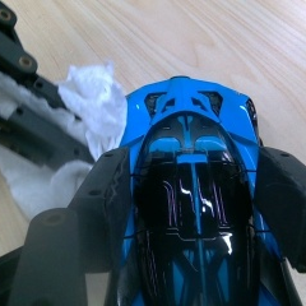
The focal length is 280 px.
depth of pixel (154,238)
The range from the camera to pixel (154,238) is 3.3 inches.

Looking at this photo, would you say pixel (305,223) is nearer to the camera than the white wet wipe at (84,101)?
yep

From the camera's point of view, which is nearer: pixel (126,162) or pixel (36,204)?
Looking at pixel (126,162) and pixel (36,204), what sits nearer the lens is pixel (126,162).

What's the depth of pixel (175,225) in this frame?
Along the camera's viewing axis, pixel (175,225) is 3.3 inches out.

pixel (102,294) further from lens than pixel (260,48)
nope

